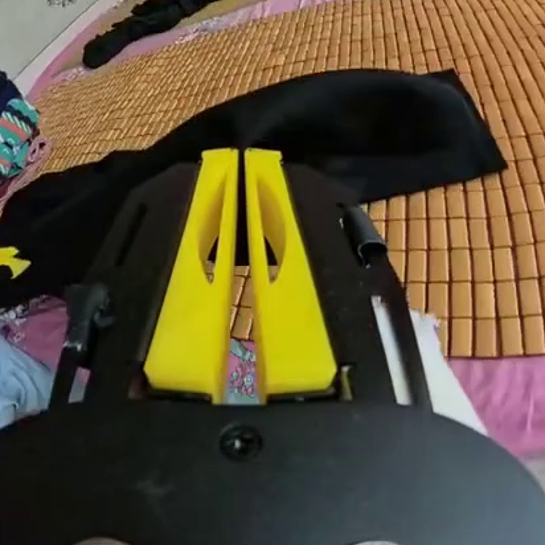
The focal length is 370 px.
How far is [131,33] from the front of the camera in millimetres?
1221

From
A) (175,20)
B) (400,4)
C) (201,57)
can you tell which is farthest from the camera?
(175,20)

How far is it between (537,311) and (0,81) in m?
1.31

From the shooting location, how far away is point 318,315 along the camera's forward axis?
7.5 cm

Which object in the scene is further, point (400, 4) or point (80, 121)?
point (80, 121)

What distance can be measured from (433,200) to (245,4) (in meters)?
1.05

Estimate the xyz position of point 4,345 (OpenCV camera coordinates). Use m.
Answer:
(-0.581, 0.205, 0.713)

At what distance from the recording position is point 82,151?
2.983 feet

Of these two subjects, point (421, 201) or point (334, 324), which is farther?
point (421, 201)

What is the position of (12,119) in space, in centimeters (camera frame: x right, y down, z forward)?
(-76.8, -39.5, 85.1)

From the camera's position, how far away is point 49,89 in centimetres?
134.4

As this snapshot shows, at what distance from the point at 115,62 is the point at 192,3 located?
15.79 inches

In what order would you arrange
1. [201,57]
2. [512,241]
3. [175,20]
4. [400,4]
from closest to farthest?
[512,241] → [400,4] → [201,57] → [175,20]

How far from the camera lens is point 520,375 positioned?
0.35m

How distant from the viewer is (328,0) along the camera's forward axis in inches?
33.36

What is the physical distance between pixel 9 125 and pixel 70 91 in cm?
47.0

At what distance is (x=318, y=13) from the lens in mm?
830

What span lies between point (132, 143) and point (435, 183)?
706 mm

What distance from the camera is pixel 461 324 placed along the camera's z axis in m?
0.40

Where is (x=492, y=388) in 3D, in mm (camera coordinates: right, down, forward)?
(230, 137, 363)

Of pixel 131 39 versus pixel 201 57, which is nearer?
pixel 201 57

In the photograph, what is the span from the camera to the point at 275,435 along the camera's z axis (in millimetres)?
56
